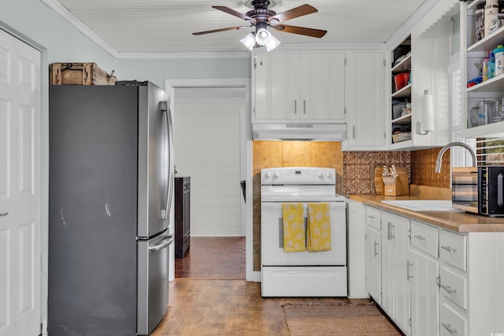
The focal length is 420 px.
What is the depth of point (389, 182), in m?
4.08
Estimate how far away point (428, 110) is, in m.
3.31
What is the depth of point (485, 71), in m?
2.40
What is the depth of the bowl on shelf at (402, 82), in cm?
385.6
